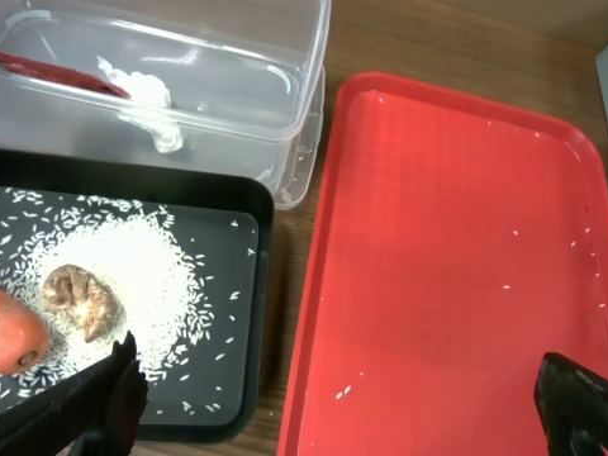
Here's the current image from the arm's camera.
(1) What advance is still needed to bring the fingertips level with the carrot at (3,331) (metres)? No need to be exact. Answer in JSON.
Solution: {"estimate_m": 0.12}
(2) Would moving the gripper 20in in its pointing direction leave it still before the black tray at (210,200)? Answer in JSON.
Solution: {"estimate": false}
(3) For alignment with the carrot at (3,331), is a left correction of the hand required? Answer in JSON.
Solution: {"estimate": true}
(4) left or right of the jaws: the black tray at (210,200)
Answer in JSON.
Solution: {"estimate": "left"}
